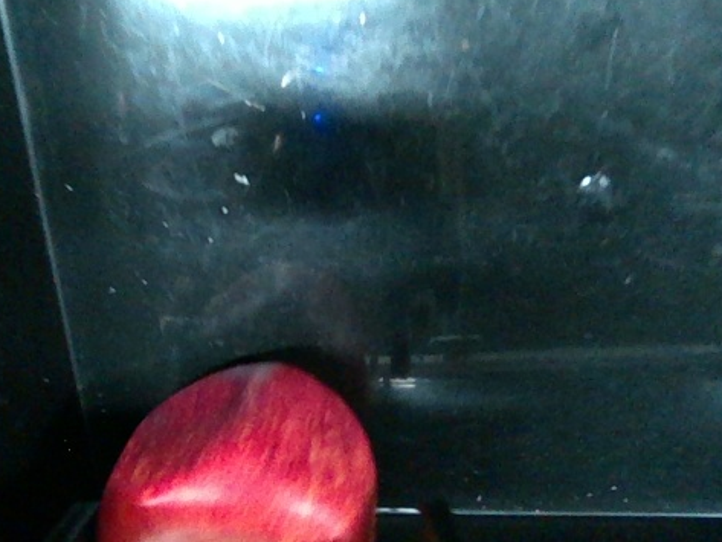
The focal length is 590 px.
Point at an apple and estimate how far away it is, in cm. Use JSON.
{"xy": [237, 521], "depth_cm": 12.6}
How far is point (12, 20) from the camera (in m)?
0.142
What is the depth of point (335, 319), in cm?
17.0
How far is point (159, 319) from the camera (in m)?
0.173
